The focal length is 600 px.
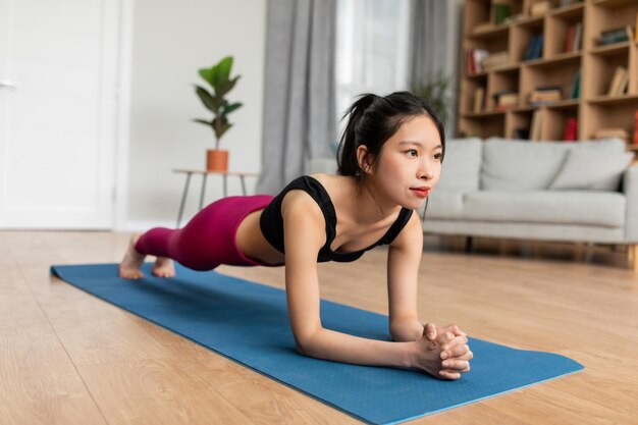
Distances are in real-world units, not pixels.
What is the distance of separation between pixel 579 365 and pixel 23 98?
13.1ft

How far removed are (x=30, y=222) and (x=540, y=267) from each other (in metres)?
3.33

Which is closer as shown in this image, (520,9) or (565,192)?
(565,192)

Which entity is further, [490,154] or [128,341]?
[490,154]

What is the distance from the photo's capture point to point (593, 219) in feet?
10.4

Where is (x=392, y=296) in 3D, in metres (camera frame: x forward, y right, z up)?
(1.33, 0.16, -0.19)

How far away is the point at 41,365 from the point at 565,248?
13.6 ft

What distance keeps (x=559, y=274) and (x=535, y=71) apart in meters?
3.22

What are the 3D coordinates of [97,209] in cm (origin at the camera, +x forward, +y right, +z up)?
(439, -163, 2)

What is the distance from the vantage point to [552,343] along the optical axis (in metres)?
1.39

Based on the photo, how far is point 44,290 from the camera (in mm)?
1832

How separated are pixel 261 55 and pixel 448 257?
100 inches

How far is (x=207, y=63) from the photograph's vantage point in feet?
15.5

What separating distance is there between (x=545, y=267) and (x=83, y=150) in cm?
322

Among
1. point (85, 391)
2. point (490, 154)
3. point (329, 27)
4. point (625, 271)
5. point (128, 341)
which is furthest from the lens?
point (329, 27)

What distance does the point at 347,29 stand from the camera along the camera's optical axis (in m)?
5.43

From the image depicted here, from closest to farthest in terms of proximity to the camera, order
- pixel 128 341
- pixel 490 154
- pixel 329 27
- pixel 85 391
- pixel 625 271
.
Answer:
pixel 85 391
pixel 128 341
pixel 625 271
pixel 490 154
pixel 329 27

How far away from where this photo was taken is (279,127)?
5055 mm

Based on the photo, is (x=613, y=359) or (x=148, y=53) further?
(x=148, y=53)

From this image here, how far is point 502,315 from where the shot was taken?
1.73 m

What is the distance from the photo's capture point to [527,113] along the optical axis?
557 cm

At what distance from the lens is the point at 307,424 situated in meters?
0.82

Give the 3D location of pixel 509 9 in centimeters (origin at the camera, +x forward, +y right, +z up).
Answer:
(567, 180, 192)
